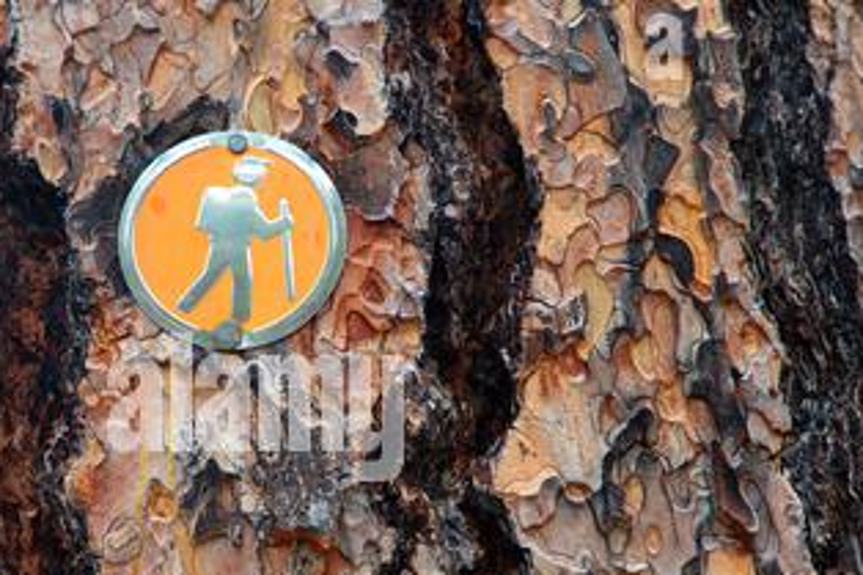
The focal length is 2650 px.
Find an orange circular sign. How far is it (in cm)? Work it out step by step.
Position in the image: (232, 240)
Opposite edges: (122, 262), (344, 218)
Apparent span = √((344 - 122)² + (262 - 218)²) = 226 px
True span ≈ 9.5 cm
Depth = focal length × true span / apparent span = 2650 × 9.5 / 226 = 111.4 cm
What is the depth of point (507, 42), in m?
1.120
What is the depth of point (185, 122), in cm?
111.2
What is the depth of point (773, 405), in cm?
112.2
